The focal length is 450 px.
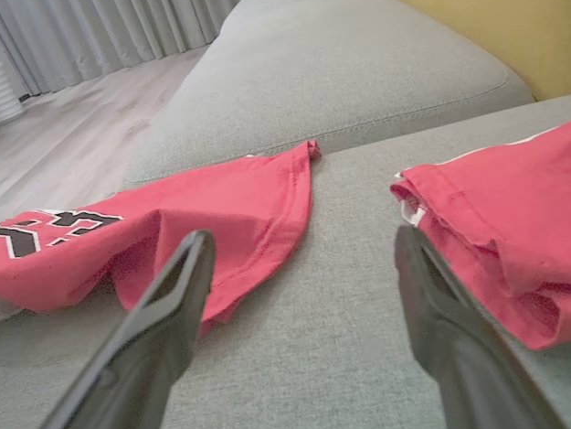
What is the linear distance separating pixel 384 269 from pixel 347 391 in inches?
2.88

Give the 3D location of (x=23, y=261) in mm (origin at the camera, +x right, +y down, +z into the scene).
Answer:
(-148, 26, 257)

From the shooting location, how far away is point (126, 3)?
10.952 feet

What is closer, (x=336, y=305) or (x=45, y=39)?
(x=336, y=305)

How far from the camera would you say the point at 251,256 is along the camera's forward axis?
25.9 centimetres

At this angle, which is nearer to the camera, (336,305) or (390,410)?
(390,410)

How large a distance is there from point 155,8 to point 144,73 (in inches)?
24.05

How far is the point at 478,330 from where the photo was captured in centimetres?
7.5

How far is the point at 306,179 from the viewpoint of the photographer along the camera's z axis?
13.32 inches

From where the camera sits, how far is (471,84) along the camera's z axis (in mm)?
536

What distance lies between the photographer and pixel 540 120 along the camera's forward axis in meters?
0.358

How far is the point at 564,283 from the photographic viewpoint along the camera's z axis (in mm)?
154

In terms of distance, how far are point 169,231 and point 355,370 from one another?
0.433 feet

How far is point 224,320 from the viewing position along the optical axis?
230 mm

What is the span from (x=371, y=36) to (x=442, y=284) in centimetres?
74.2

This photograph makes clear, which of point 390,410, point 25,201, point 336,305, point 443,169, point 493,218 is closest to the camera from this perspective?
point 390,410

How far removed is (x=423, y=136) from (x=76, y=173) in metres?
1.638

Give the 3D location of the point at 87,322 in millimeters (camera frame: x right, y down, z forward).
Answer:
(-114, 62, 263)

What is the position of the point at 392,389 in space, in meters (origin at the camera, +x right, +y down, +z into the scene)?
(0.042, 0.069, 0.177)

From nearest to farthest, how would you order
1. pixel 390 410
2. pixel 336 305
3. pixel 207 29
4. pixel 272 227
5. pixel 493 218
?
1. pixel 390 410
2. pixel 493 218
3. pixel 336 305
4. pixel 272 227
5. pixel 207 29

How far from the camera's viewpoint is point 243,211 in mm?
295

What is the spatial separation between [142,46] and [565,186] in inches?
147.28

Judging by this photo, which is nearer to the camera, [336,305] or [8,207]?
[336,305]
